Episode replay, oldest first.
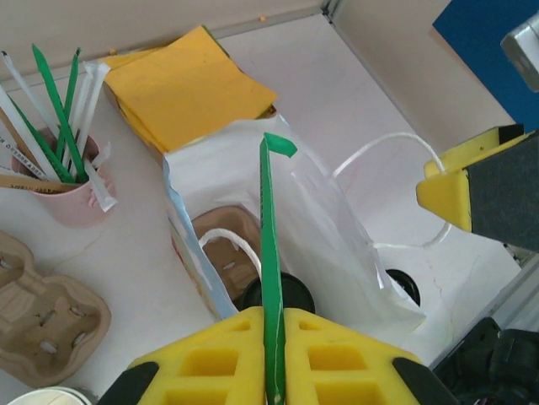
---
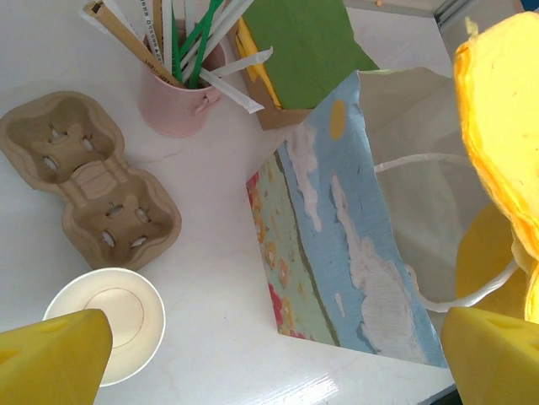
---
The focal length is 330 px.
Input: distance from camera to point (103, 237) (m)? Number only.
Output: 0.373
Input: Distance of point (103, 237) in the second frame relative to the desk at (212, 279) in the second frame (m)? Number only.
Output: 0.137
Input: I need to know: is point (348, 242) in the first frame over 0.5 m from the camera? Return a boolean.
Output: False
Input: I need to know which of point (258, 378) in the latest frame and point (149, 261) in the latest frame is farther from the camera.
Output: point (258, 378) in the latest frame
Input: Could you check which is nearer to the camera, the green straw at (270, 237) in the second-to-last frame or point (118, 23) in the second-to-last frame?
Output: green straw at (270, 237) in the second-to-last frame
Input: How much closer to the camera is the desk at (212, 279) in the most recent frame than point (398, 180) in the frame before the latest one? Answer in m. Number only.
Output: 0.228
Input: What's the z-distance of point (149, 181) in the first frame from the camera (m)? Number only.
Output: 0.514
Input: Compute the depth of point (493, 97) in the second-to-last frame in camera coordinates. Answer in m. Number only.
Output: 0.624
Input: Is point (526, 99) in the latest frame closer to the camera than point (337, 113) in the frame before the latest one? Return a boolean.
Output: True
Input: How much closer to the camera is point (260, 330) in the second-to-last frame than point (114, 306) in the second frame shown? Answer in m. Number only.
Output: 0.274
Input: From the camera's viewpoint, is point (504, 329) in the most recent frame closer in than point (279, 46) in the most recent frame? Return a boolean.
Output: True
